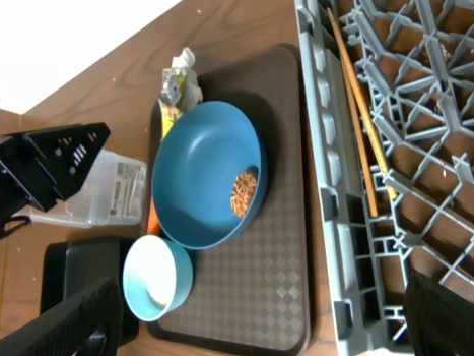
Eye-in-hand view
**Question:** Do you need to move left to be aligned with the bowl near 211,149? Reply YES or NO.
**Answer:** YES

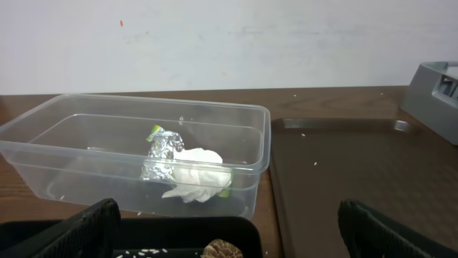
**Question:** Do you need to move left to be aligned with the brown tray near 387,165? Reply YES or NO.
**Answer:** NO

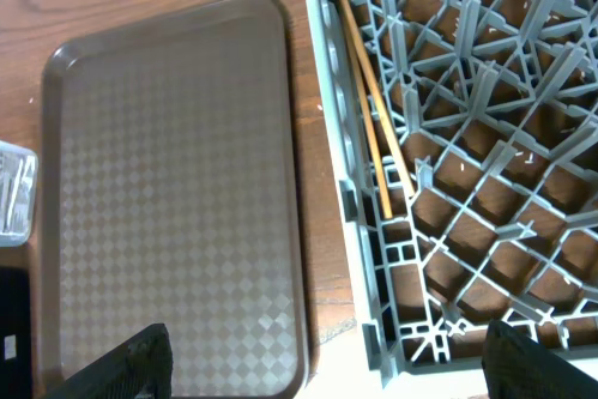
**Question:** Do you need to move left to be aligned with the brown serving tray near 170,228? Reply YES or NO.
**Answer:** YES

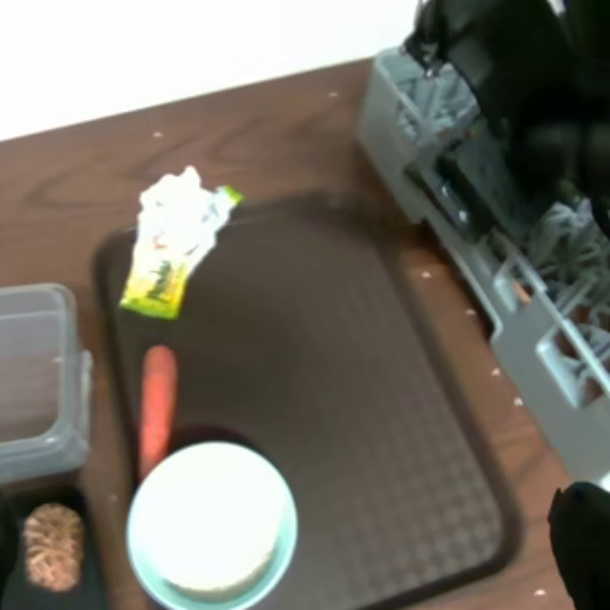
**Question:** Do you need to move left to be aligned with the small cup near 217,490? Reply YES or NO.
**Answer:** YES

